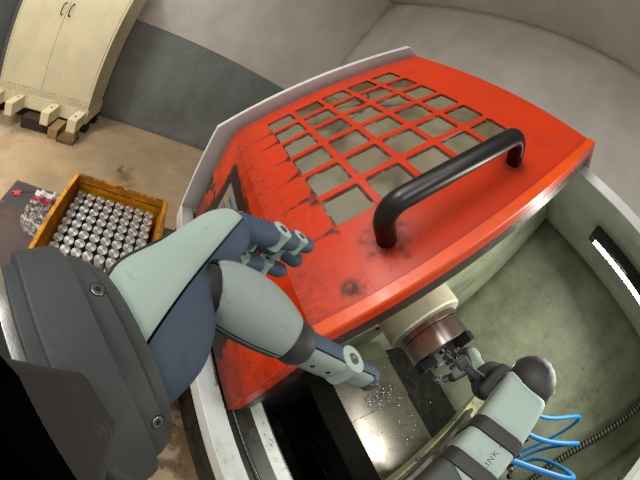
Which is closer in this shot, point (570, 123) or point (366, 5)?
point (570, 123)

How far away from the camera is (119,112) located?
6.870ft

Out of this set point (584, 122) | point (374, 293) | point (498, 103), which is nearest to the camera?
point (374, 293)

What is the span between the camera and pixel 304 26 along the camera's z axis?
2.29 metres

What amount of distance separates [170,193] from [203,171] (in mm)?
1570

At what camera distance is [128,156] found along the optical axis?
6.225 feet

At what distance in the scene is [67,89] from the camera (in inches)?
49.51

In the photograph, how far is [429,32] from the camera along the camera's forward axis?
73.36 inches

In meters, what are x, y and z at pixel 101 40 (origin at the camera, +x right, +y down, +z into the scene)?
(-1.818, -1.660, 1.165)

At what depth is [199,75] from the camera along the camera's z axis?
7.441ft

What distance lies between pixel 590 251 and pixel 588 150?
511mm

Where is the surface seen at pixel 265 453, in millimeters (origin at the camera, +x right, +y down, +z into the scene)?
(-103, 402, 372)

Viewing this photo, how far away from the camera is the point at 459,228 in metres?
0.30

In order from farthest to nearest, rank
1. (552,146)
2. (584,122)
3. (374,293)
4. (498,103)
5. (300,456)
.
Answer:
(584,122), (300,456), (498,103), (552,146), (374,293)

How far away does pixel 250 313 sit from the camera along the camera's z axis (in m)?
0.08

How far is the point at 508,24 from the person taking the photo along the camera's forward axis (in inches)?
48.97

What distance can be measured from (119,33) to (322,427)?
302.2 cm

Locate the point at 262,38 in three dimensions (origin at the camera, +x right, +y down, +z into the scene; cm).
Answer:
(-63.3, -221.9, 224.4)

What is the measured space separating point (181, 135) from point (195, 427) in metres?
3.01

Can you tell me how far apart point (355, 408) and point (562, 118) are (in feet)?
6.19

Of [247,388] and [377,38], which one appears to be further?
[377,38]

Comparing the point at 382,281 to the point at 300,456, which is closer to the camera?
the point at 382,281

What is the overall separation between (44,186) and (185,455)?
73.01 inches
